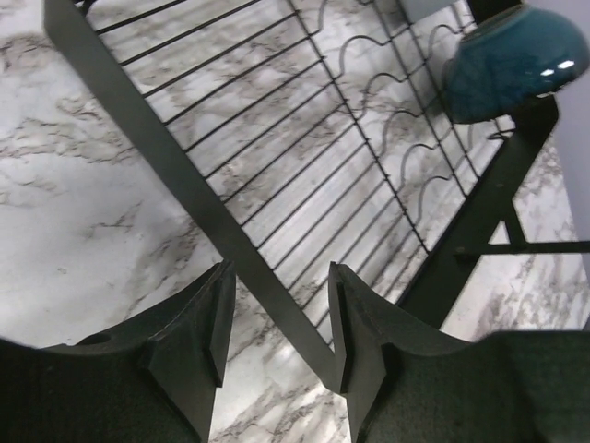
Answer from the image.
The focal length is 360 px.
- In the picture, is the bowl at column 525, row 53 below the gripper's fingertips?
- No.
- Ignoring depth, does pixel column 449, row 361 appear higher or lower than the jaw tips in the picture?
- Lower.
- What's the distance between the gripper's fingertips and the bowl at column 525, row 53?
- ~30 centimetres.
